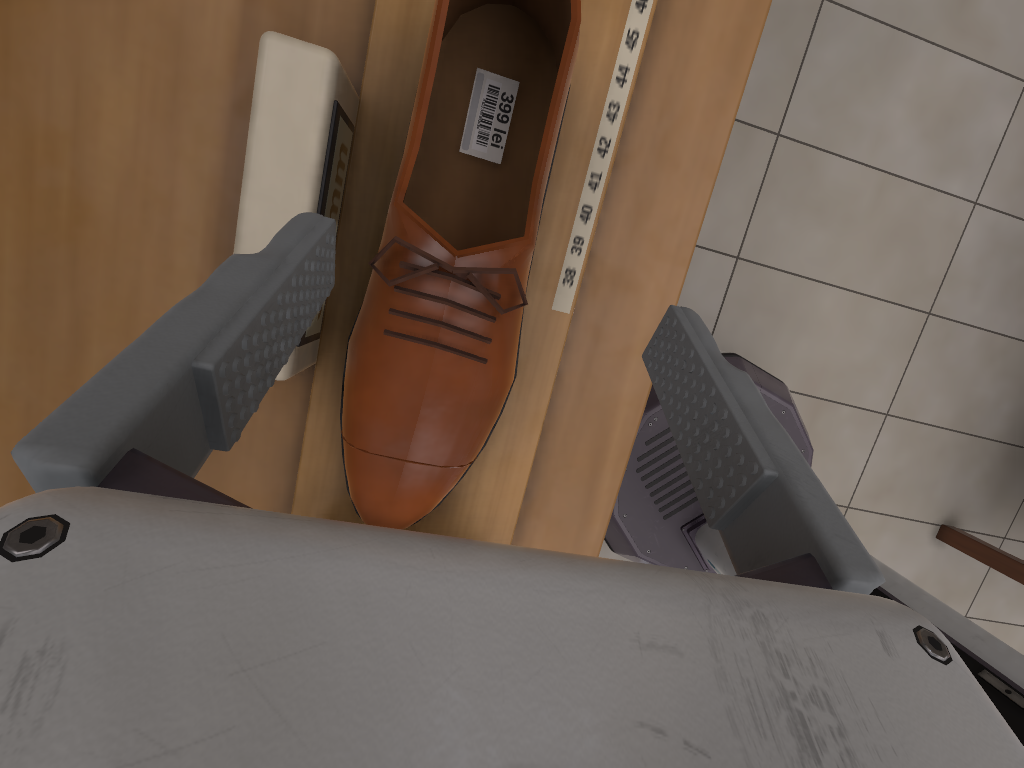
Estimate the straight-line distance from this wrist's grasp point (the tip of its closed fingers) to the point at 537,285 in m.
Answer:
0.14

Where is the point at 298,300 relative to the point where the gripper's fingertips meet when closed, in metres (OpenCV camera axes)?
(-0.049, 0.008, -0.036)

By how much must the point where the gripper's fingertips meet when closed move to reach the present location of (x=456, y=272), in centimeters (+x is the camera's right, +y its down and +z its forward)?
(-2.1, -1.7, 4.1)

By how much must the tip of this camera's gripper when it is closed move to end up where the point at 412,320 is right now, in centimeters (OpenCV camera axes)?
(-4.3, 0.0, 6.0)

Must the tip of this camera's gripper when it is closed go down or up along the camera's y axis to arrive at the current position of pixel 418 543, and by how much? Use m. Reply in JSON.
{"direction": "down", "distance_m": 0.045}

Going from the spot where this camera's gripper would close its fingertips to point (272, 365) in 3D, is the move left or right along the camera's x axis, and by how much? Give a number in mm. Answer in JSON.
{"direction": "left", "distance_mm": 51}

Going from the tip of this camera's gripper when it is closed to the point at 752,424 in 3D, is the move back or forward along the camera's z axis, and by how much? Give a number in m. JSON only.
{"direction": "back", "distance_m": 0.040}

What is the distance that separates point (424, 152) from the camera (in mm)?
232

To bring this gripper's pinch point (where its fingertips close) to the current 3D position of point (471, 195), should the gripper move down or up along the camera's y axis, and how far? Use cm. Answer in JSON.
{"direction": "up", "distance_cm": 7.3}

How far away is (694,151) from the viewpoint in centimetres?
28.8

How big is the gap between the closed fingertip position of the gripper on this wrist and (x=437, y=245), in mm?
61

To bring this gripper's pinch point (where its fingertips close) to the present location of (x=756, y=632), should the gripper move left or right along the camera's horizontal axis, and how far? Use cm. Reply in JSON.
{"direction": "right", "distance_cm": 2.9}

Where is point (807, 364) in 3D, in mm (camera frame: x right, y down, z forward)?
(802, -53, 1218)

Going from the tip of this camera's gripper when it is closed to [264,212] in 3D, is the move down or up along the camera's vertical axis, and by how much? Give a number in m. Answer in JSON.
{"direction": "up", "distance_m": 0.053}

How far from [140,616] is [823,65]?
58.40 inches

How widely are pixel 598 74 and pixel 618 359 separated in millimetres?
172

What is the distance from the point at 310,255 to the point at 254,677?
0.10 metres

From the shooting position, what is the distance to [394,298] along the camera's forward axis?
0.20 metres

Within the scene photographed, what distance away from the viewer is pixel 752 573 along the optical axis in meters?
0.07

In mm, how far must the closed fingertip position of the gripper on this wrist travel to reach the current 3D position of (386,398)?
113
